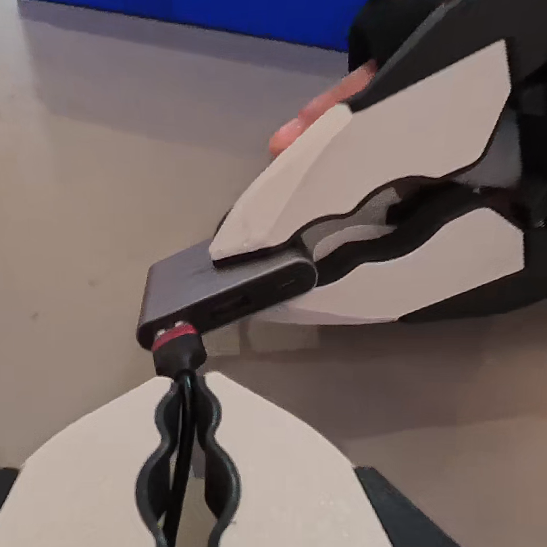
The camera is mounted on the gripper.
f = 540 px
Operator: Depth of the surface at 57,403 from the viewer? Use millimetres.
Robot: About 213 millimetres from the camera.
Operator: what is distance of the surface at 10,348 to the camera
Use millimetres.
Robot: That's 232 millimetres.
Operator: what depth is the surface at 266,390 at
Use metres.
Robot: Roughly 0.223 metres from the viewpoint.
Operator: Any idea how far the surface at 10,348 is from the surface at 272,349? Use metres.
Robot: ~0.118 metres
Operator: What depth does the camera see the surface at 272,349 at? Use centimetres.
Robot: Roughly 23.8 centimetres.
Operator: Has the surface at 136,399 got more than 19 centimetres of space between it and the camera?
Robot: no
